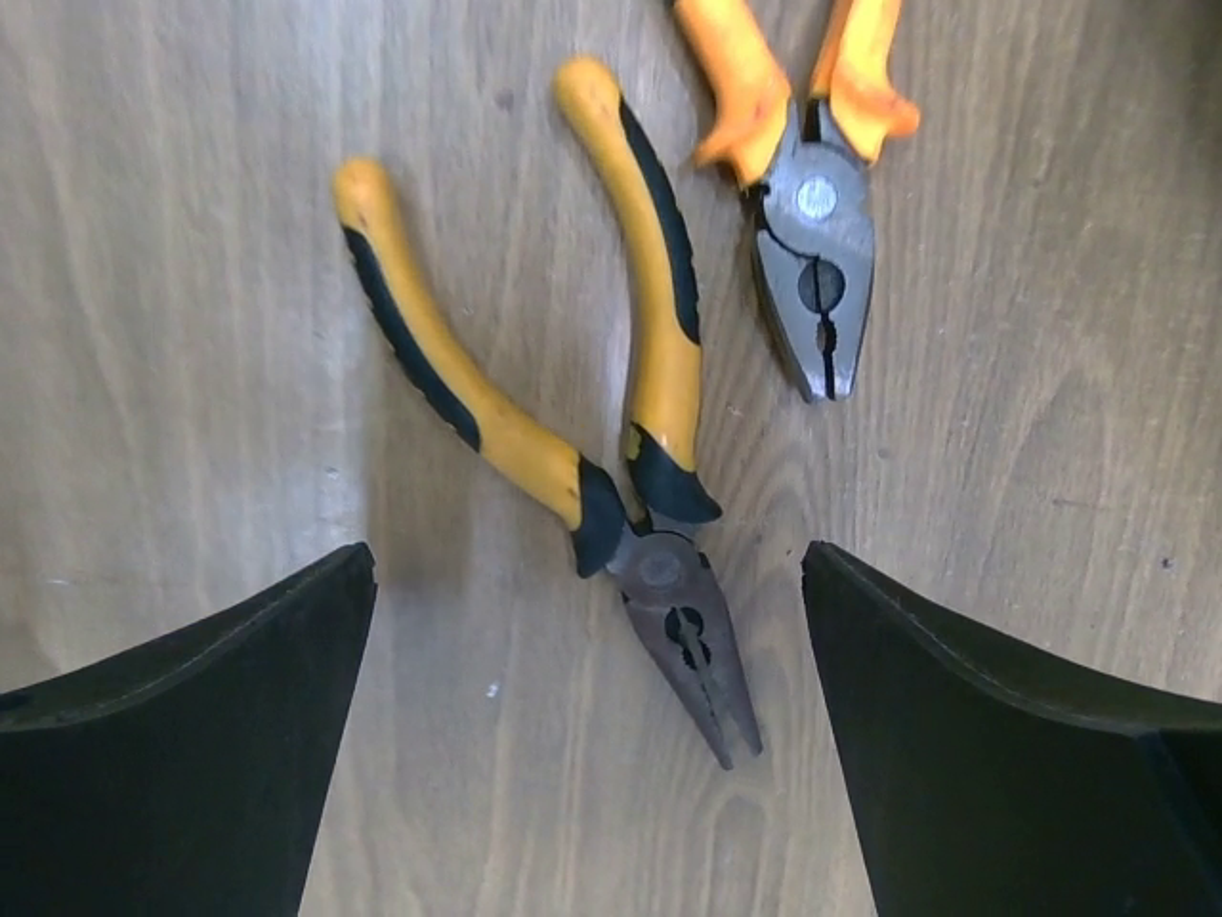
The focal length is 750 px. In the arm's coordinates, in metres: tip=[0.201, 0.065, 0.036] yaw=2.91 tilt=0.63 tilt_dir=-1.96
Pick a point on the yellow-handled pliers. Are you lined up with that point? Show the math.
Yellow-handled pliers: pixel (663, 574)
Spot straight below the gripper: (581, 538)
Error right in the image ≈ 0.018 m
Error up in the image ≈ -0.009 m
Image right, in the arm's axes = (cos(yaw), sin(yaw)) = (cos(2.91), sin(2.91)) = (-0.973, 0.230)
Image up, in the arm's axes = (-sin(yaw), cos(yaw)) = (-0.230, -0.973)
Move = error right * image right + error up * image up = 0.018 * (-0.973, 0.230) + (-0.009) * (-0.230, -0.973) = (-0.015, 0.013) m
Target = tip + move = (0.201, 0.065) + (-0.015, 0.013) = (0.186, 0.078) m
Length of the move = sqrt((-0.015)^2 + 0.013^2) = 0.01985 m
Lined up (within 0.02 m)? 0.01985 < 0.02, so yes
